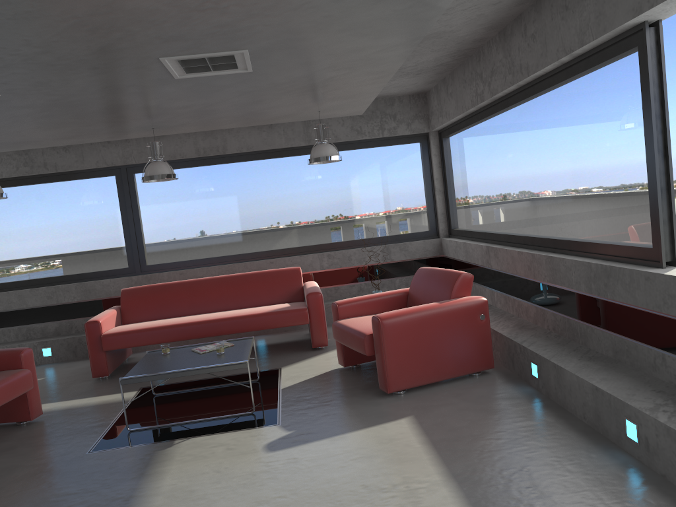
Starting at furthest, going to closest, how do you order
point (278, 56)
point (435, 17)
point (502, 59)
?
point (502, 59)
point (278, 56)
point (435, 17)

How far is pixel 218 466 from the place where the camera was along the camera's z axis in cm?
379

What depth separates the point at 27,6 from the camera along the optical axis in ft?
8.75

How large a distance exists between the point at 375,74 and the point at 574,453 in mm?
3262

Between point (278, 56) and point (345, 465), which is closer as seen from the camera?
point (345, 465)

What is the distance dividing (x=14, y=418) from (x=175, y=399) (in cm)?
135

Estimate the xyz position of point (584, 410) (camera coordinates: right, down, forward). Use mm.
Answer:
(1596, 1015, 3788)

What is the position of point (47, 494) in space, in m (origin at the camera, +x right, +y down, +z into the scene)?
(-1.82, 1.51, 3.68)

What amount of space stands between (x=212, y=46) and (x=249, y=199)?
4585 mm

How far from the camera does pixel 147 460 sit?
4.02 m

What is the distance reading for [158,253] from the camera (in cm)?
807

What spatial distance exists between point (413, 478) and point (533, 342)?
75.5 inches

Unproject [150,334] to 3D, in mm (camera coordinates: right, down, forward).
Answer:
(-2015, 871, 6305)

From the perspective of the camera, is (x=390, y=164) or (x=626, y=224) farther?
(x=390, y=164)

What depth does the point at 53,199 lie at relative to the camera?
7.88 m

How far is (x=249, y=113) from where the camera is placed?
20.0 feet

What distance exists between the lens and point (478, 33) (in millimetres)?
5352

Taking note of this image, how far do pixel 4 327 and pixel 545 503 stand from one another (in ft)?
24.1

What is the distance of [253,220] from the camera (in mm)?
8152

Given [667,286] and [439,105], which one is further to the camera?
[439,105]

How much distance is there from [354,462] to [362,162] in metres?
5.30

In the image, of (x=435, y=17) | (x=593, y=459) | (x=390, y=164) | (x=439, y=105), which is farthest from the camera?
(x=390, y=164)

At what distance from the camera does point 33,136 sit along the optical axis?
5.94m
